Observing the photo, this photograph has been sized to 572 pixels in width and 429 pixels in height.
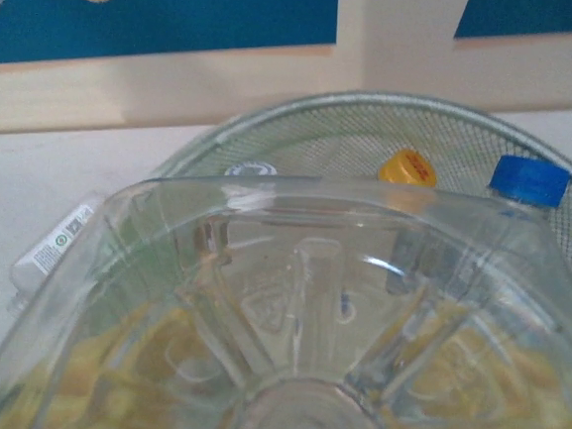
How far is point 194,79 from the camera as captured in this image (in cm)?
47.2

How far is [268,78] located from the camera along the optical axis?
1.543 ft

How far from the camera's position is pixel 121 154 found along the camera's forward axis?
1.772 ft

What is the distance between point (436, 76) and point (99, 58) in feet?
1.30

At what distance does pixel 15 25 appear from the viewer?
0.40 metres

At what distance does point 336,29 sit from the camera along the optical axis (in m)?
0.40

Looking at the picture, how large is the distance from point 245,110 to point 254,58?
98 mm

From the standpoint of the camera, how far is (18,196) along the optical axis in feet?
1.74

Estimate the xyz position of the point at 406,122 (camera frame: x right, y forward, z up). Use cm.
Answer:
(6.8, 21.6, 5.2)

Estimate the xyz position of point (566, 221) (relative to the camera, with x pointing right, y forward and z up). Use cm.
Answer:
(14.5, 19.8, -0.4)

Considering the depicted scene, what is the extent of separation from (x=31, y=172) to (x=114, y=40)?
0.817 feet

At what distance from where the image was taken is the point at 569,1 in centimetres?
36.2

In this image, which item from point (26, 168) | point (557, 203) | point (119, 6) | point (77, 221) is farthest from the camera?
point (26, 168)

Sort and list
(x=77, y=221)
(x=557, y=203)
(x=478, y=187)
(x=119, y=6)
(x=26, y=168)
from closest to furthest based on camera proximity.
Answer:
(x=557, y=203) < (x=478, y=187) < (x=119, y=6) < (x=77, y=221) < (x=26, y=168)

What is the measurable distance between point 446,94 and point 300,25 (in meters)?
0.22

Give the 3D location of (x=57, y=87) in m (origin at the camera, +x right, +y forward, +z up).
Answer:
(-0.288, 0.488, 0.160)

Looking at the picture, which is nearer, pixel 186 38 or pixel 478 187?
pixel 478 187

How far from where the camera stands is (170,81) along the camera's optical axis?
18.74 inches

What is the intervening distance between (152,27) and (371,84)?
0.849 feet

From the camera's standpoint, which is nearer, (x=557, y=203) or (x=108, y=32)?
(x=557, y=203)

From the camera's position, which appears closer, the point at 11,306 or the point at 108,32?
the point at 108,32

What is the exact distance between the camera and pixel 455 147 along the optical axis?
0.705 ft

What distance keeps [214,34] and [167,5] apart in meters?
0.05
